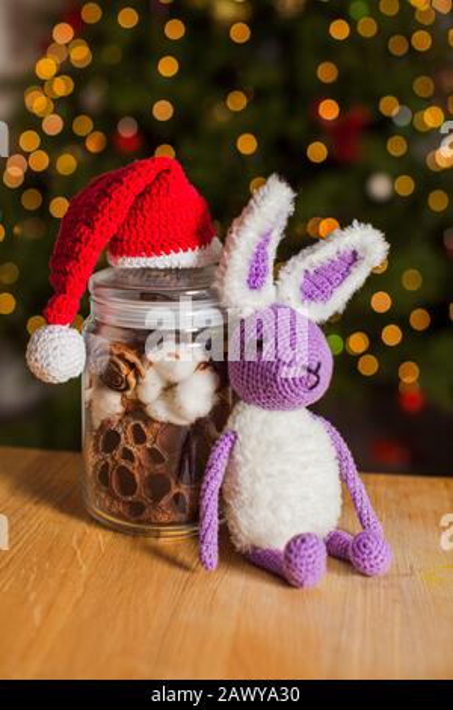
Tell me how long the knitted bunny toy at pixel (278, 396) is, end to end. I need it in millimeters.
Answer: 240 millimeters
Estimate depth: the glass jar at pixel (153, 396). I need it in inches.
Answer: 34.5 inches
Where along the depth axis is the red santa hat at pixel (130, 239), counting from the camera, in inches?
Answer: 34.2 inches
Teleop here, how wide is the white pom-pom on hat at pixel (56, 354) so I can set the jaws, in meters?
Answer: 0.036 meters
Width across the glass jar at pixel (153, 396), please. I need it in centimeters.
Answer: 8.9 centimeters
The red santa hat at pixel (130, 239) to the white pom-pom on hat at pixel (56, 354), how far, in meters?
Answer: 0.082 meters
